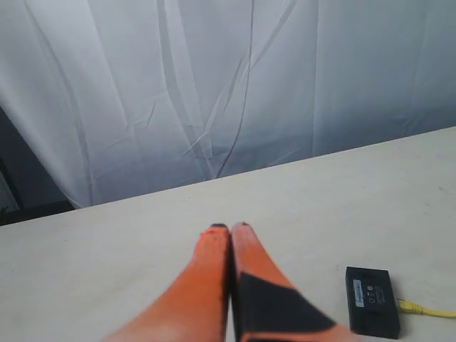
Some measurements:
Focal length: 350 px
[INFO] claw alignment to the box at 370,300 (mm): 174 right and 246 down
[INFO] distance camera to the box at 370,300 (mm): 433
